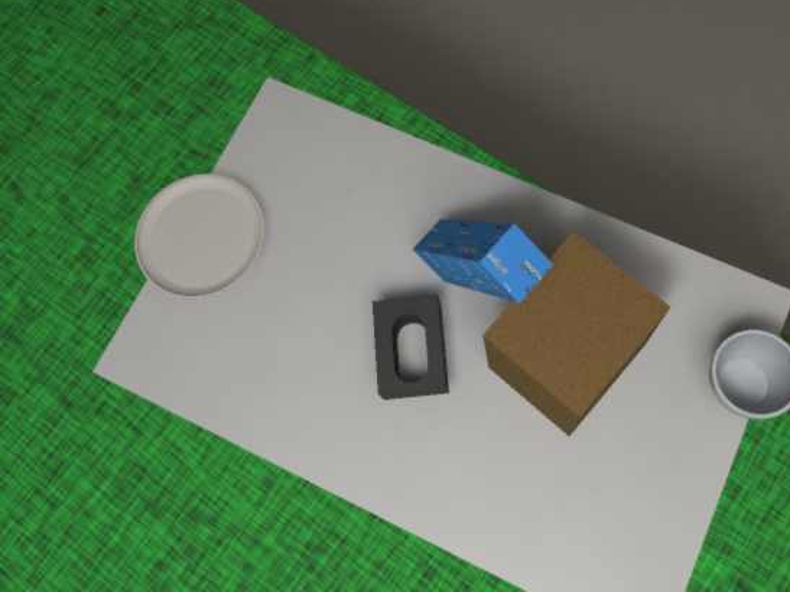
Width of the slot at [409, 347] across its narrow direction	32 mm
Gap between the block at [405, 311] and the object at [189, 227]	138 mm
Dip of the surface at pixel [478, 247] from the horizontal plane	59 degrees
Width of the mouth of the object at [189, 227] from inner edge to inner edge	132 mm
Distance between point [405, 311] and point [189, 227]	260 mm
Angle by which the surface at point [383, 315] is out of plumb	90 degrees
